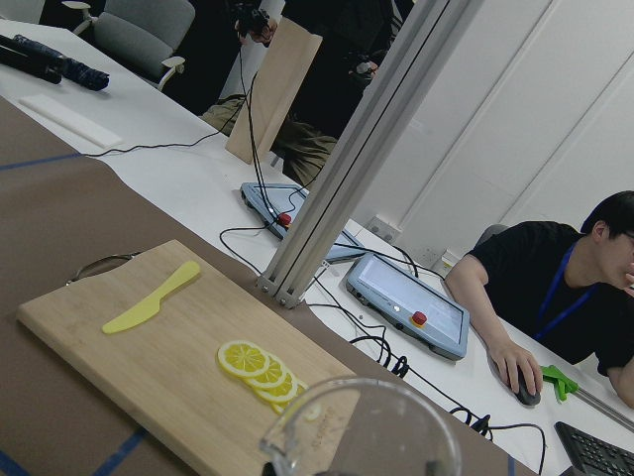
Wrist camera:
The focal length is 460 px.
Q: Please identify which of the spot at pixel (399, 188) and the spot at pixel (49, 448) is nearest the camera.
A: spot at pixel (49, 448)
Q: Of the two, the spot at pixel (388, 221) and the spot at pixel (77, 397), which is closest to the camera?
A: spot at pixel (77, 397)
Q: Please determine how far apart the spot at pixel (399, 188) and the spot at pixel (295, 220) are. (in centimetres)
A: 197.9
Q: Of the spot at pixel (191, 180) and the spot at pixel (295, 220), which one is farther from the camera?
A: spot at pixel (191, 180)
